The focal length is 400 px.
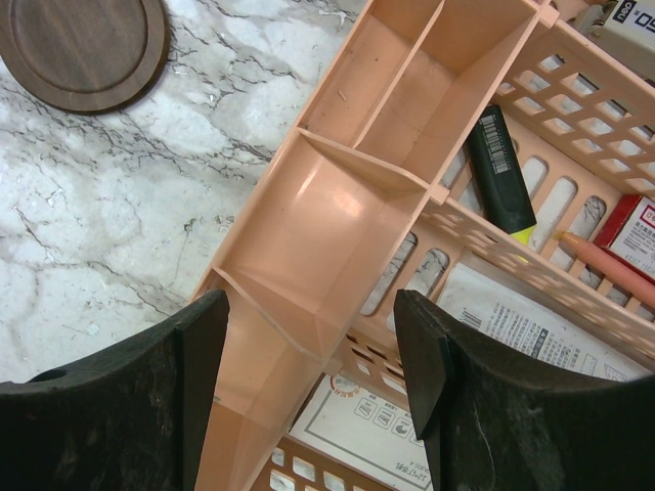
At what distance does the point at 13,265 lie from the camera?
22.8 centimetres

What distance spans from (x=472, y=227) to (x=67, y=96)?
221 millimetres

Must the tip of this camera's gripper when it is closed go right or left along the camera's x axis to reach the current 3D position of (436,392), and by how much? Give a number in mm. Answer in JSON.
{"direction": "right", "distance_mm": 33}

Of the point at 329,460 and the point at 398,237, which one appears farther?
the point at 329,460

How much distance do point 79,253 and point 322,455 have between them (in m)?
0.189

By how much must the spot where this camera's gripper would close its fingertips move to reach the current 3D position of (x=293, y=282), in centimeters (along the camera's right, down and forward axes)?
(-1.3, 0.1, 7.0)

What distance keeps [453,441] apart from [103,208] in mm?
222

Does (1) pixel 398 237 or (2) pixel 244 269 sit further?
(2) pixel 244 269

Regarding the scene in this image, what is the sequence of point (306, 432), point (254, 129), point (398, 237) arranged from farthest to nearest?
point (254, 129), point (306, 432), point (398, 237)

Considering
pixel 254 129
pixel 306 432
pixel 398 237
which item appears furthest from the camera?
pixel 254 129

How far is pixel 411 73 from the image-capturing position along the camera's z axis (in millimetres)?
226

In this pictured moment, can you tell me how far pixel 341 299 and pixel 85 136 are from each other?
171 millimetres

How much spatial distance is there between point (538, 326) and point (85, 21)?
1.002 ft

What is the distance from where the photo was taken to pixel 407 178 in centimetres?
15.6

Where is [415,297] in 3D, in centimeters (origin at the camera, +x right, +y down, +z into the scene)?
(2.8, 1.6, 13.1)

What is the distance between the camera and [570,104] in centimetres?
20.2

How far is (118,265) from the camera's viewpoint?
0.233m

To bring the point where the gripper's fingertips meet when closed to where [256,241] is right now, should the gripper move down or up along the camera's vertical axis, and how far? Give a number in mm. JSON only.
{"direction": "up", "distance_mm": 21}

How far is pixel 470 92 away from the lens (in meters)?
0.177

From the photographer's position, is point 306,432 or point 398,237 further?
point 306,432

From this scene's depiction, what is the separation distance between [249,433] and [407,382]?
128 mm

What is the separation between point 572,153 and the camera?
239 mm

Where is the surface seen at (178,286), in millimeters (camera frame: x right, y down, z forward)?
(-89, 23, 238)

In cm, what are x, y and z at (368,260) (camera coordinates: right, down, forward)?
(1.8, 0.6, 18.1)

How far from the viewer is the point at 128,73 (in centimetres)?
21.7

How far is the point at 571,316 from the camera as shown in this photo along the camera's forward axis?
242 millimetres

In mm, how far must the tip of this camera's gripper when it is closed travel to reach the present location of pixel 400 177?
59
